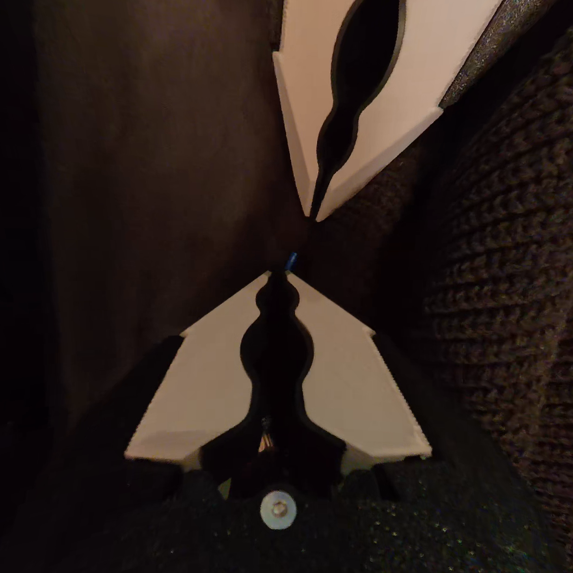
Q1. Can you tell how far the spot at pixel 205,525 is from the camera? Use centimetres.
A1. approx. 4.7cm

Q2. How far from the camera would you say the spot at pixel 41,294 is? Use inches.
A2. approx. 5.0in

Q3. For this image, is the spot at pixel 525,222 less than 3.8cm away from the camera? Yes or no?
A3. no

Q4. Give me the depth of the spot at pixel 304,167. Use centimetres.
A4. approx. 13.2cm

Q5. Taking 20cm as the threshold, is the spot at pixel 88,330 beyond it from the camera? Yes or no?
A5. no

